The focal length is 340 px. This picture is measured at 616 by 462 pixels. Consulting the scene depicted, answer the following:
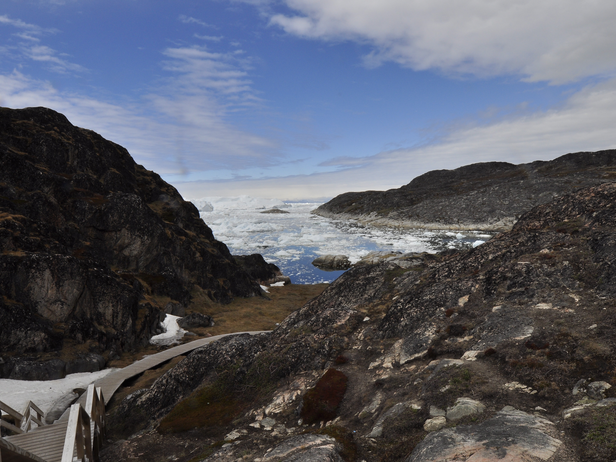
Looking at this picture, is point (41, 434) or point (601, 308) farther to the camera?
point (41, 434)

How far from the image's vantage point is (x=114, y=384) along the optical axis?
85.5 feet

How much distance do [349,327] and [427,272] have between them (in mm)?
6696

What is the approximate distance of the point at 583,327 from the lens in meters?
11.3

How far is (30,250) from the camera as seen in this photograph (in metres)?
32.1

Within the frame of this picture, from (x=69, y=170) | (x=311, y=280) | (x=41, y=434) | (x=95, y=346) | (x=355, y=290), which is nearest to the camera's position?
(x=41, y=434)

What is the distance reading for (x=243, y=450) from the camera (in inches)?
448

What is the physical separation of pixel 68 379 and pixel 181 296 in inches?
893

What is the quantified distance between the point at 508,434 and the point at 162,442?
44.8 ft

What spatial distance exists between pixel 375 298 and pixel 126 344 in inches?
1032

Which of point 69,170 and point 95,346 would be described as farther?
point 69,170

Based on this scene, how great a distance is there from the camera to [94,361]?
2865 cm

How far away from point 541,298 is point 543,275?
60.8 inches

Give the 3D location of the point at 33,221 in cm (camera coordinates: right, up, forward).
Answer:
(-2816, 94, 3540)

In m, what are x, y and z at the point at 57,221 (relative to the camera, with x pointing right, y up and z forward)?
(-30.40, 1.19, 41.86)

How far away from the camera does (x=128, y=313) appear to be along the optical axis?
35370 mm

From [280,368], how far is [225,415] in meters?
3.27

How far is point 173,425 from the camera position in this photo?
51.6ft

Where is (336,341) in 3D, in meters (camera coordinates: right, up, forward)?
(1.50, -5.83, 17.82)

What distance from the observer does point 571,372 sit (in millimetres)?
9424

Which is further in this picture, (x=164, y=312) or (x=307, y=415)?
(x=164, y=312)

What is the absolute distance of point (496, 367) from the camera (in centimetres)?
1094

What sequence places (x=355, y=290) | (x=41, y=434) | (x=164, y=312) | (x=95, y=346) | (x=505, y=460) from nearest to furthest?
1. (x=505, y=460)
2. (x=41, y=434)
3. (x=355, y=290)
4. (x=95, y=346)
5. (x=164, y=312)
